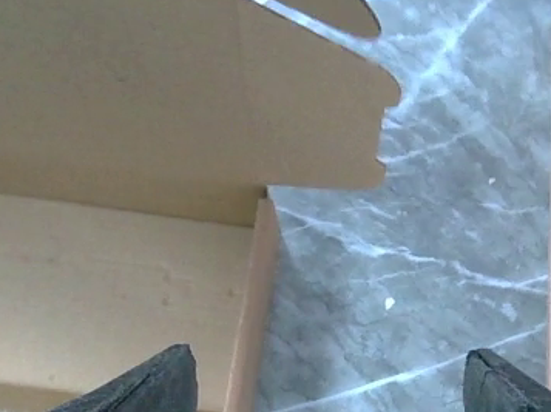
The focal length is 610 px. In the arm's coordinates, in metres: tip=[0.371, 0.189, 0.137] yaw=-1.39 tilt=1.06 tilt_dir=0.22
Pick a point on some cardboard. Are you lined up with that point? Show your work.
Cardboard: pixel (79, 113)
Spot straight below the gripper: (364, 374)
Error right in the picture ≈ -0.094 m
Error up in the picture ≈ 0.085 m
Picture right, in the arm's axes = (cos(yaw), sin(yaw)) = (cos(-1.39), sin(-1.39)) = (0.180, -0.984)
Picture up, in the arm's axes = (-sin(yaw), cos(yaw)) = (0.984, 0.180)
Move = error right × picture right + error up × picture up = -0.094 × (0.180, -0.984) + 0.085 × (0.984, 0.180) = (0.067, 0.108) m
Target = tip + move = (0.371, 0.189) + (0.067, 0.108) = (0.438, 0.297) m
Length of the move = √(0.067² + 0.108²) = 0.127 m
Lined up (within 0.02 m)? 0.127 ≥ 0.02, so no
